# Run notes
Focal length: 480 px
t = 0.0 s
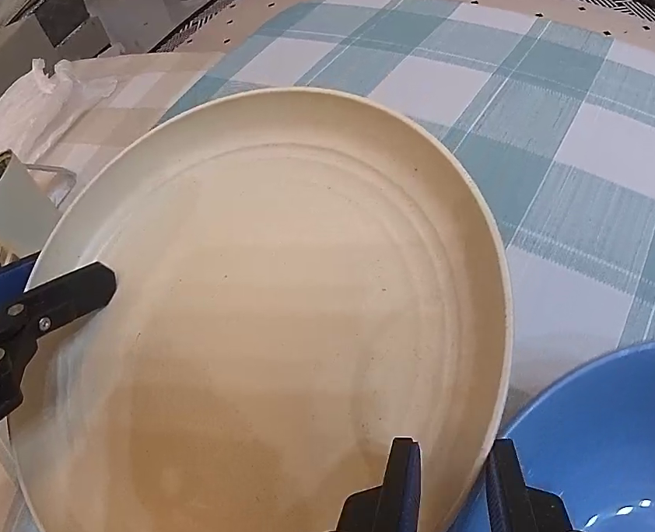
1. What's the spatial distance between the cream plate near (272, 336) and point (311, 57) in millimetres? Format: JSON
{"estimate_mm": 325}
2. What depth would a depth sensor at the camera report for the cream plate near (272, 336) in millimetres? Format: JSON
{"estimate_mm": 158}
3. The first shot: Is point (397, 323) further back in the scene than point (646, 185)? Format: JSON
{"estimate": false}
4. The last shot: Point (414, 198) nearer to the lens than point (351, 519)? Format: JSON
{"estimate": false}
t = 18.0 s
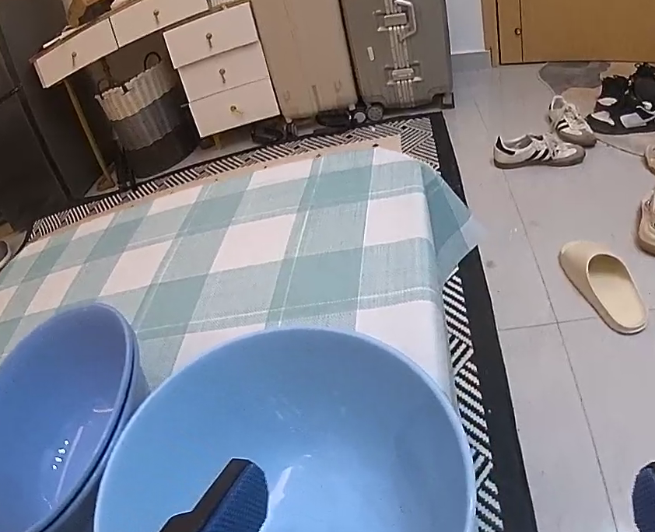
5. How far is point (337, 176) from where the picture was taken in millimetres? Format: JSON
{"estimate_mm": 530}
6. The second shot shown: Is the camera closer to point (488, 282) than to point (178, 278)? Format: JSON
{"estimate": false}
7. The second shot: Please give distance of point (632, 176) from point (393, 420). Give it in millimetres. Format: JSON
{"estimate_mm": 1273}
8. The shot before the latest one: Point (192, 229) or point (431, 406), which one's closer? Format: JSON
{"estimate": "point (431, 406)"}
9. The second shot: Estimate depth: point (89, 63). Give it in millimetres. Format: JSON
{"estimate_mm": 1622}
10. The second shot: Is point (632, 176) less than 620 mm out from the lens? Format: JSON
{"estimate": false}
